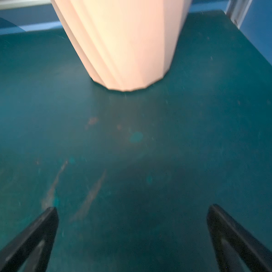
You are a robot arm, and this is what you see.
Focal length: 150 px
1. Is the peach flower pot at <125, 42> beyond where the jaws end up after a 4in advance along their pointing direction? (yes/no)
Yes.
